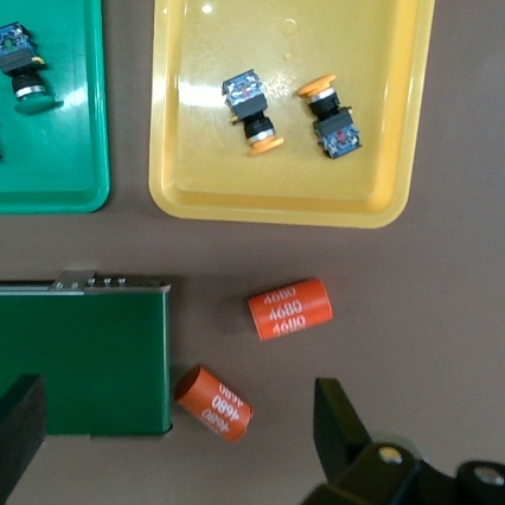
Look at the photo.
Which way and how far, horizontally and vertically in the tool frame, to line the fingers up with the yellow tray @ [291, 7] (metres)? Shift 0.091m right and 0.239m up.
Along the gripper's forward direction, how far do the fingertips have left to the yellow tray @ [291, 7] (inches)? Still 12.7in.
